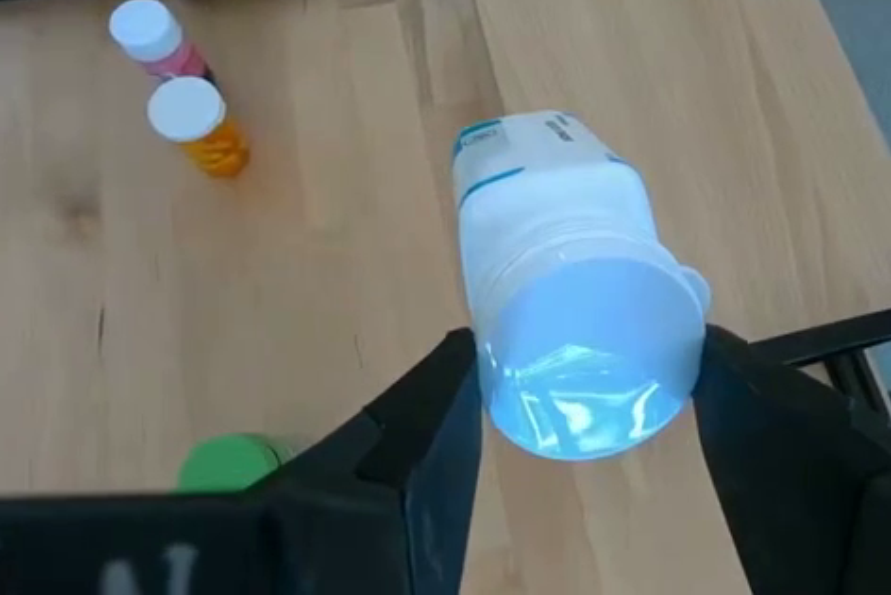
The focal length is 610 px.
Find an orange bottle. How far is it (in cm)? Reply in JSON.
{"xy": [185, 110], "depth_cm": 38.9}
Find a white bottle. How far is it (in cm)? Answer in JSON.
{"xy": [588, 305], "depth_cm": 8.4}
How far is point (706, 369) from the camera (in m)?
0.095
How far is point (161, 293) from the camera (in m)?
0.416
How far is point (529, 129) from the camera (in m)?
0.133
